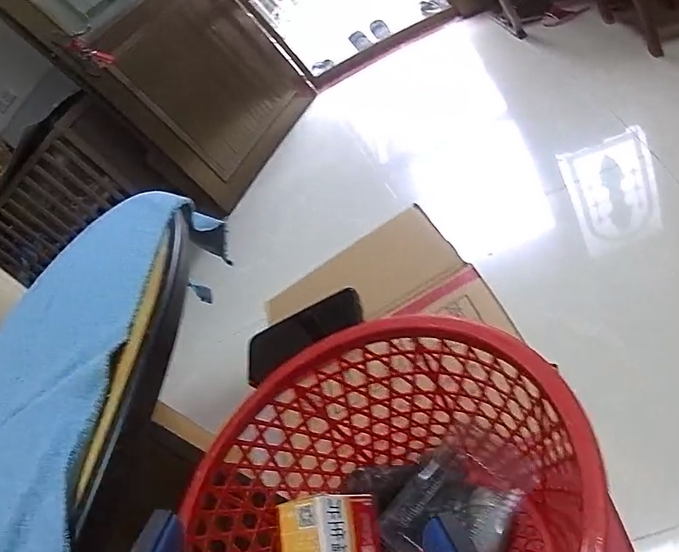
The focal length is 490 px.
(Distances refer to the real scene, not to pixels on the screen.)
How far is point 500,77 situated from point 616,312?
1.136 metres

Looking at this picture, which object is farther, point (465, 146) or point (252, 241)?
point (252, 241)

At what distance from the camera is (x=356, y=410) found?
31.4 cm

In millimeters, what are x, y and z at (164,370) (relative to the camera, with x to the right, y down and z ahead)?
(-130, 67, 343)

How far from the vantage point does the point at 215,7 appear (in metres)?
2.101

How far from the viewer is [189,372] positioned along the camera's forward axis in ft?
4.777

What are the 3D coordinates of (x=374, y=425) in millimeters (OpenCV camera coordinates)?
(24, 102, 323)

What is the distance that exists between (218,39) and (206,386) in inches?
65.67

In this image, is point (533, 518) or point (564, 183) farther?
point (564, 183)

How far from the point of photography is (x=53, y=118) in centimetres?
193.9

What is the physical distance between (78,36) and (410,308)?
1.810m

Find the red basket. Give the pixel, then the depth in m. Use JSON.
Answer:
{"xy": [450, 339], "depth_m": 0.259}

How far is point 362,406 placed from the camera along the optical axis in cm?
31.4

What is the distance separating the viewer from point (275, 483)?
308mm

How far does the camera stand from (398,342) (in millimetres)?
282

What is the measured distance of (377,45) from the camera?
2529 mm

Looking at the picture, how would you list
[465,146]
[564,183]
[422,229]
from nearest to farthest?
1. [422,229]
2. [564,183]
3. [465,146]

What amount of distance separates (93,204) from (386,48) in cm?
174.5
